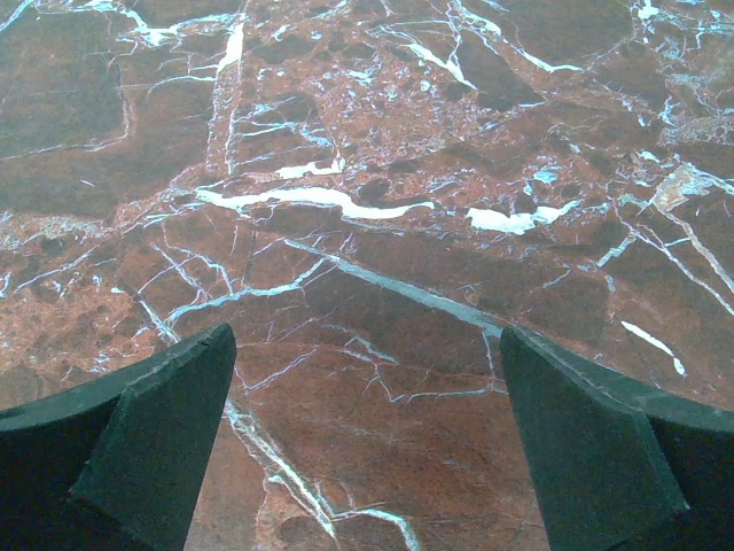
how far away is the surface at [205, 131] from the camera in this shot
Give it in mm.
258 mm
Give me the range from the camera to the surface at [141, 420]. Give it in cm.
9.2 cm
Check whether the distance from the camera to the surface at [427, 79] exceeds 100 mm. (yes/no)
yes
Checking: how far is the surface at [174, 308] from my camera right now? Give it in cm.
21.4 cm
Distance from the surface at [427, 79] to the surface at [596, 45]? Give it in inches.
4.1 in
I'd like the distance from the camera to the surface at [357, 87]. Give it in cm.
26.5 cm
